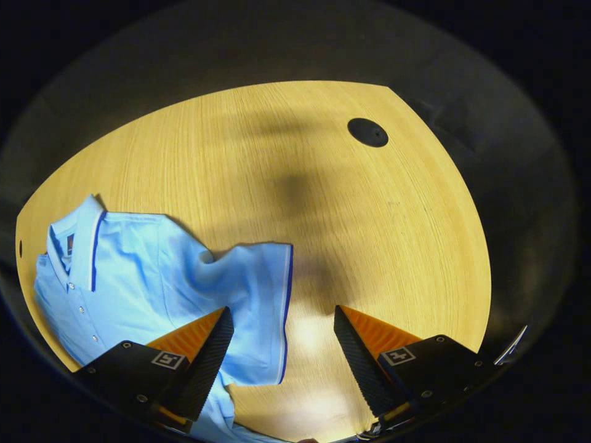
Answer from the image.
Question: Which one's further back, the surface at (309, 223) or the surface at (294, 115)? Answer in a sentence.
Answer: Comparing the surface at (294, 115) and the surface at (309, 223), the more distant object is the surface at (294, 115).

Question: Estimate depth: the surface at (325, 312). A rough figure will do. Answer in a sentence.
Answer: In camera coordinates, the surface at (325, 312) has a depth of 16 cm.

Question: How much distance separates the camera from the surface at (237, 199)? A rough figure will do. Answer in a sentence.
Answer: The surface at (237, 199) lies at roughly 18 cm from the camera.

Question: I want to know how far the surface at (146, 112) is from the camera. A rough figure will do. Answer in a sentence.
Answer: Measured from the camera, the surface at (146, 112) is 20 cm away.

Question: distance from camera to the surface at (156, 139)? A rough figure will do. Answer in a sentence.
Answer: In this image, the depth of the surface at (156, 139) is roughly 19 cm.

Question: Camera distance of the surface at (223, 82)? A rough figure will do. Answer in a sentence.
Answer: From the viewpoint of this photo, the surface at (223, 82) is 21 cm away.

